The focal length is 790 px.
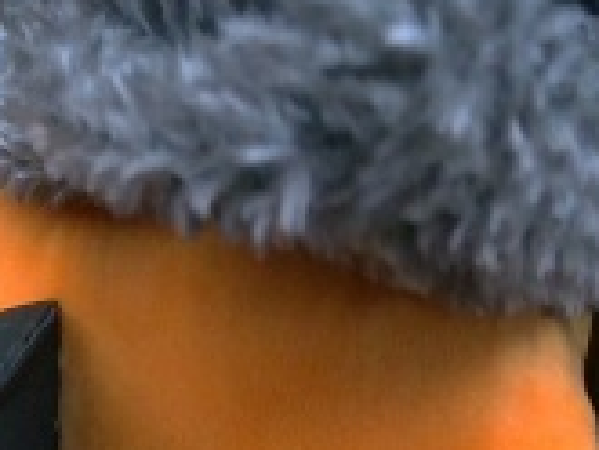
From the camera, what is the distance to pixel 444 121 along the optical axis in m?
0.07

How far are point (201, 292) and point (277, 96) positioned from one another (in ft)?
0.08

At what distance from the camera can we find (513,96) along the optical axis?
7.6cm

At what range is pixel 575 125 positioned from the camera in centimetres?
7.8

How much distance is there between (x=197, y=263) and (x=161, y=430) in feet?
0.06

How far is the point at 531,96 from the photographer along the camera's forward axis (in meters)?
0.08

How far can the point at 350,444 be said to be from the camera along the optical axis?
8.2 cm

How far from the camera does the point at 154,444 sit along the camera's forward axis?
0.280ft

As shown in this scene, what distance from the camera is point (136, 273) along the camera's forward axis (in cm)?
8.8

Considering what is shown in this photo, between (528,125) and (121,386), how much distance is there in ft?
0.17

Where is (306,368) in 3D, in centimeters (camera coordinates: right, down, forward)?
(0.1, 1.5, 8.3)

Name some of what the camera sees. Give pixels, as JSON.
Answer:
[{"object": "grey fuzzy knit cover", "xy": [335, 67]}]

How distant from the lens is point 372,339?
0.269 feet

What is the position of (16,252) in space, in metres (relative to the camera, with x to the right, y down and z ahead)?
(-0.034, 0.003, 0.093)

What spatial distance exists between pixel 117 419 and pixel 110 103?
3.5 cm
